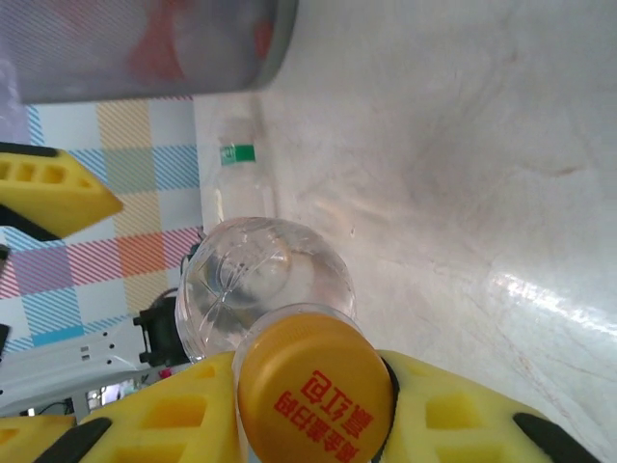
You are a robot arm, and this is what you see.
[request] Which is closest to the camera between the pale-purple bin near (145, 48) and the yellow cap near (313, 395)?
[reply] yellow cap
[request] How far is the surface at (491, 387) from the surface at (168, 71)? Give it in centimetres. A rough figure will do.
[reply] 34
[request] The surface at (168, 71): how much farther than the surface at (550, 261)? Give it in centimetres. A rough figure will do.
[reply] 17
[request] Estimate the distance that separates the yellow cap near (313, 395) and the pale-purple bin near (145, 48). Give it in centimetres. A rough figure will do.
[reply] 31
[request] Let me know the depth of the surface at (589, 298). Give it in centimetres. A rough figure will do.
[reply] 15
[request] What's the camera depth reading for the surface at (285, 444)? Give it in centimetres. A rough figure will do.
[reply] 7
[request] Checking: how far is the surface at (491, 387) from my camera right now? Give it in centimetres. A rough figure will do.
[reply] 20
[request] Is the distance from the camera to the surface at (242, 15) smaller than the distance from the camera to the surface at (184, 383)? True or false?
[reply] False.
